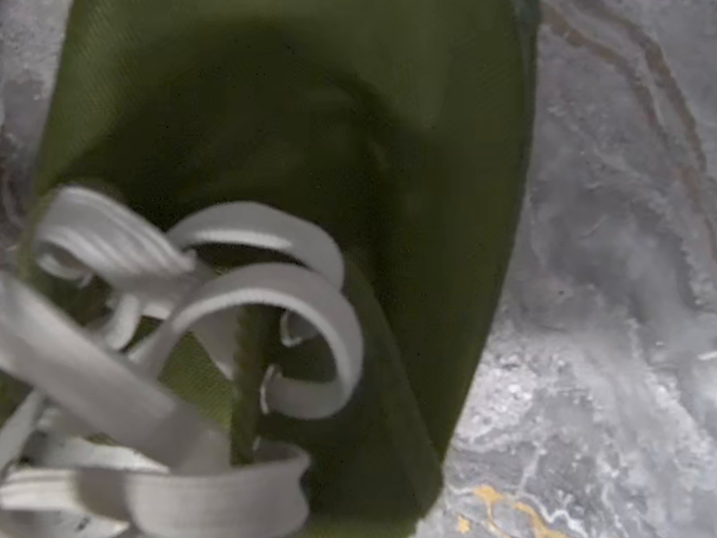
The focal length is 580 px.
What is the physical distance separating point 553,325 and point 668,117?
0.053 meters

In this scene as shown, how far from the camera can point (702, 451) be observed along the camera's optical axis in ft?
0.530

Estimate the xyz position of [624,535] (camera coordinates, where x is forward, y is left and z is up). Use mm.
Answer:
(163, -66, -65)

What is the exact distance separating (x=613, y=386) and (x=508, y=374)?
0.025 metres

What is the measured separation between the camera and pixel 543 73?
0.154 meters

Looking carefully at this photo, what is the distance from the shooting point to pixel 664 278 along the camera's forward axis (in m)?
0.158

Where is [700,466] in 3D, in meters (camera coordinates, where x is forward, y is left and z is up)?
(0.162, -0.083, -0.047)

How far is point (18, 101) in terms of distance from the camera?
0.151 metres

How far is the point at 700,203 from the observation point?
0.157 meters

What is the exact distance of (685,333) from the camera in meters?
0.159

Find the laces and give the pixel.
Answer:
(81, 393)

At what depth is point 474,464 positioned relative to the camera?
0.162 metres

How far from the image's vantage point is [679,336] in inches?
6.27
